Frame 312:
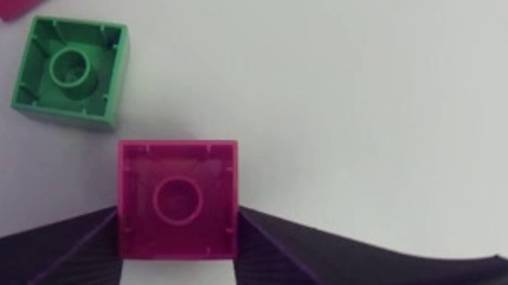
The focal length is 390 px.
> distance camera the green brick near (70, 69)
11.5 centimetres, roughly.
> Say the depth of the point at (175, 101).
It's about 13.4 centimetres away.
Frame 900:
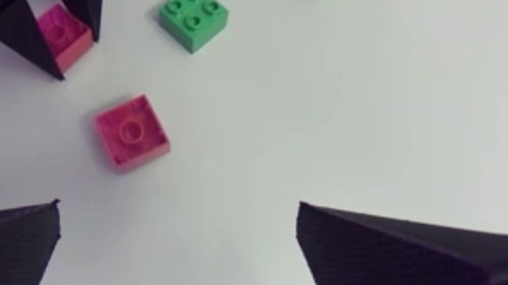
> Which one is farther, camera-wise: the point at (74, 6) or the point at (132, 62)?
That would be the point at (132, 62).
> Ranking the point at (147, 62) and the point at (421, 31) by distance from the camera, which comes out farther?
the point at (421, 31)
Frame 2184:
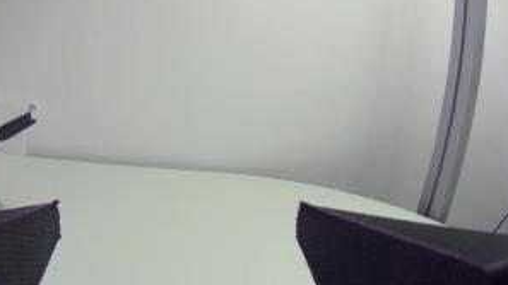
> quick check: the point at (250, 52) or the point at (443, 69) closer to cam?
Closer: the point at (250, 52)
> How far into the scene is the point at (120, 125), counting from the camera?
Maybe 77.6 centimetres.
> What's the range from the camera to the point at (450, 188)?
About 69.5 centimetres.
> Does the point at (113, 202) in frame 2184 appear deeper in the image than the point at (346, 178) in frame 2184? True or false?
False
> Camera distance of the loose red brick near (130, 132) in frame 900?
It's 20.4 centimetres away.
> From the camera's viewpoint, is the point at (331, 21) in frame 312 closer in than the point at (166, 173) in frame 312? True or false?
False
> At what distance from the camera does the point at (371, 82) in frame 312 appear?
The camera is 15.4 centimetres from the point at (371, 82) in frame 312.
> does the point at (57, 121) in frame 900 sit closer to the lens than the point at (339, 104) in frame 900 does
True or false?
True
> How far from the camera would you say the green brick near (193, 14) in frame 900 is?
It's roughly 22.7 centimetres from the lens.
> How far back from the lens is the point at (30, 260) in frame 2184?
Depth: 7.7 centimetres.
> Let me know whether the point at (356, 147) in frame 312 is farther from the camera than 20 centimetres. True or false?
False
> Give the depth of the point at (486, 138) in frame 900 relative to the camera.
Looks like 26.9 centimetres.
